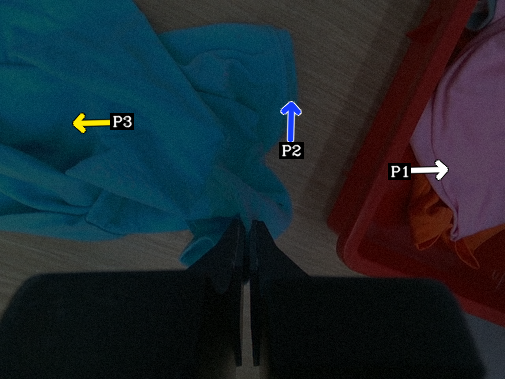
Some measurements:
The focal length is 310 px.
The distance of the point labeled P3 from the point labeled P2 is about 190 mm.
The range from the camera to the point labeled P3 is 264 mm.
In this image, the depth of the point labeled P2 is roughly 281 mm.
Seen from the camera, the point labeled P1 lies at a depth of 314 mm.
